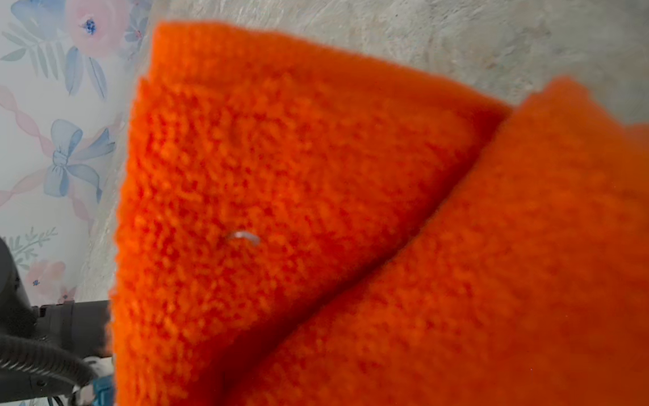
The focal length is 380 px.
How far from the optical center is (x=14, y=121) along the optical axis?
0.59m

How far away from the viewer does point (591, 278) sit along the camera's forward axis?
60 mm

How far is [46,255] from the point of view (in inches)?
25.67

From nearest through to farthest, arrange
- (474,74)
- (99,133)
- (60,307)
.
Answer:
(60,307) < (474,74) < (99,133)

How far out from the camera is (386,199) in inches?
2.46

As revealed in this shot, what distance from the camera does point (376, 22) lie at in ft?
1.30

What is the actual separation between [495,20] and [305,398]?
1.115 feet

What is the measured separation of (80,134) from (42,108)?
0.273ft

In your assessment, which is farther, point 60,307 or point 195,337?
point 60,307

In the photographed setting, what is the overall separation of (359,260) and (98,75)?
2.742 feet

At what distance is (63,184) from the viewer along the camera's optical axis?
26.26 inches

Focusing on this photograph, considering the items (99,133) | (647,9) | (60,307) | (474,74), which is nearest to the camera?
(60,307)

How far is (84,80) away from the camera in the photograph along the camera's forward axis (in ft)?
2.25

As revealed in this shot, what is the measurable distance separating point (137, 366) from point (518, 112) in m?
0.07

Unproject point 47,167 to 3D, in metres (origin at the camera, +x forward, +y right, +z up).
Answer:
(0.640, -0.537, 0.068)

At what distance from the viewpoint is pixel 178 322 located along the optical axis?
0.175 feet

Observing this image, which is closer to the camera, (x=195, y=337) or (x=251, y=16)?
(x=195, y=337)

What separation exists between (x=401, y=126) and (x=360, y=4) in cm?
38.9

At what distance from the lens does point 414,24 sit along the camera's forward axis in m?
0.37

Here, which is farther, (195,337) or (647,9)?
(647,9)

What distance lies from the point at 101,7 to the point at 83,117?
21.0 centimetres

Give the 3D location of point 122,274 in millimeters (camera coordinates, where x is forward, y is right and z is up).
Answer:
(54, -31, -10)

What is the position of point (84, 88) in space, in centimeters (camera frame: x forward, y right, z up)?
(68.7, -48.3, 22.0)
